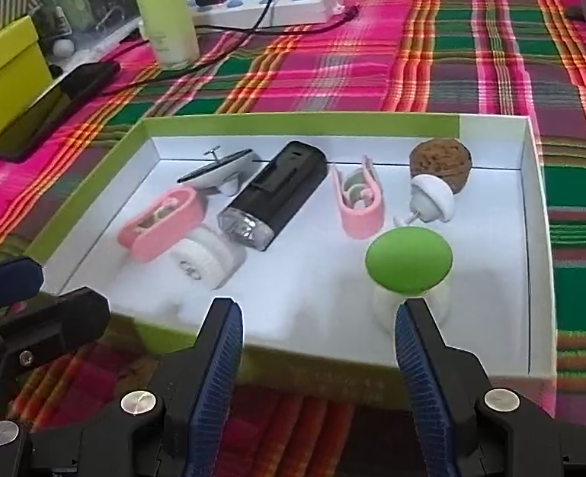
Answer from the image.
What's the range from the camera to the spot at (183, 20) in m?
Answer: 0.414
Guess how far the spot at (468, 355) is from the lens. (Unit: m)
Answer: 0.093
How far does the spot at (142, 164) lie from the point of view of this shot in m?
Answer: 0.298
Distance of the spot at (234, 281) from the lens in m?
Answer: 0.225
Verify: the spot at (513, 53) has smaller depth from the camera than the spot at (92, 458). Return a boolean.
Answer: false
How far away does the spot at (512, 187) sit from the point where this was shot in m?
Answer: 0.226
